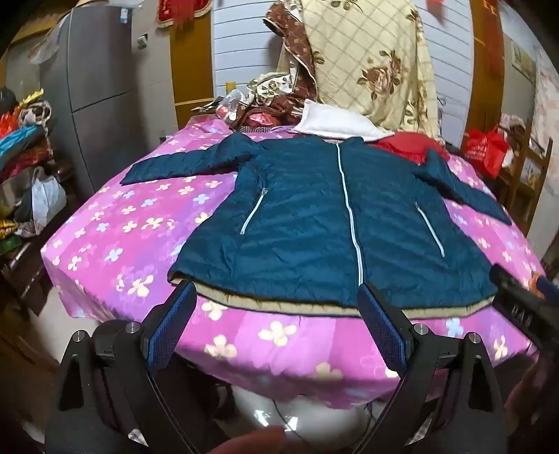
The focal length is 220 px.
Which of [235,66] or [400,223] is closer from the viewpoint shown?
[400,223]

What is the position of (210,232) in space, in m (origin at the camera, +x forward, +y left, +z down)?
(0.334, 0.106, 0.006)

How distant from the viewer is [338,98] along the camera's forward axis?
103.2 cm

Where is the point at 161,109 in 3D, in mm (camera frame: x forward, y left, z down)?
(1347, 916, -949)

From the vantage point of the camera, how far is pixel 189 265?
0.270m

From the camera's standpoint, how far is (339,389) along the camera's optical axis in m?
0.201

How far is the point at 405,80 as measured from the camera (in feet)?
2.737

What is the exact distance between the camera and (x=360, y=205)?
41.8 centimetres

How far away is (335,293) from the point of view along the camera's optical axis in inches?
9.52

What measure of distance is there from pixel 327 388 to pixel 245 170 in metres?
0.472

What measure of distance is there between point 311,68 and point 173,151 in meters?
0.824

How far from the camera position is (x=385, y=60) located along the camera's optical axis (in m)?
0.793

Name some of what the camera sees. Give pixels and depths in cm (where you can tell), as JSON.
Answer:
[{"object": "flowered quilt", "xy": [370, 59], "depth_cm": 82.3}, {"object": "pink flowered cloth", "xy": [133, 224], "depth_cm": 40.9}, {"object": "red garment", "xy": [412, 143], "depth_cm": 75.1}, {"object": "dark teal padded jacket", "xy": [314, 217], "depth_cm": 37.4}, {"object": "white pillow", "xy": [335, 122], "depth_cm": 89.4}, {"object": "grey fridge", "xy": [101, 80]}]

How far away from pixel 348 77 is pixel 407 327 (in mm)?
1278

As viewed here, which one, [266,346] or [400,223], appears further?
[400,223]

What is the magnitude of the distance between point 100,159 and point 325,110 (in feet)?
4.382

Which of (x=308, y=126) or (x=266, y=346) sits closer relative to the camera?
(x=266, y=346)

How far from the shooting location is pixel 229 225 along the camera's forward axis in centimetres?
35.9
